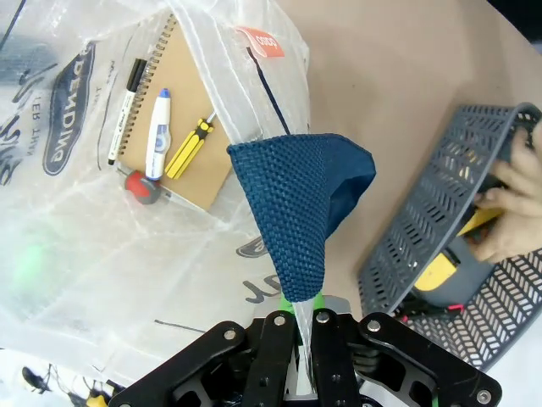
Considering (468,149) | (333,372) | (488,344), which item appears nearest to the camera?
(333,372)

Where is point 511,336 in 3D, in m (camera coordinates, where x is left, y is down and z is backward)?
(-0.307, 0.161, -0.283)

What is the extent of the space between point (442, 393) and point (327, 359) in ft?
0.12

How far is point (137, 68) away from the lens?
0.32 m

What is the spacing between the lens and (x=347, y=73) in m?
0.32

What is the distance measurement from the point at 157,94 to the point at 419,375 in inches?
14.71

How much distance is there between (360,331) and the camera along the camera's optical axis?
0.313 ft

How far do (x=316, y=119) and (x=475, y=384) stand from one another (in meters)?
0.32

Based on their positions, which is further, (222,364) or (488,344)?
(488,344)

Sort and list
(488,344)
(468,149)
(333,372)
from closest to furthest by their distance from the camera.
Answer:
(333,372)
(468,149)
(488,344)

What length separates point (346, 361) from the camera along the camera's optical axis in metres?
0.08

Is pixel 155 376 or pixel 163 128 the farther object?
pixel 163 128

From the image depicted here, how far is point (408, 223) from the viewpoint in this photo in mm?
328

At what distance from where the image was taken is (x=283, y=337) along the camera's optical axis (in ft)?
0.31

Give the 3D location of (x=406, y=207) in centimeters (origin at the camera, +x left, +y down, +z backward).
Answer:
(-16.5, -0.4, -35.1)

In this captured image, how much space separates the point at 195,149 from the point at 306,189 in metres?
0.30

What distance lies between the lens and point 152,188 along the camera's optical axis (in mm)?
363

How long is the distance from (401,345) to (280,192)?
62 mm

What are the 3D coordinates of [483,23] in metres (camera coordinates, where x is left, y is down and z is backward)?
(-0.269, -0.237, -0.271)

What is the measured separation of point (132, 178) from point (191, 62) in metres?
0.16

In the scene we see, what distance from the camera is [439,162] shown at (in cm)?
31.0

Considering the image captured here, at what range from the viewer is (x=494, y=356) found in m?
0.29
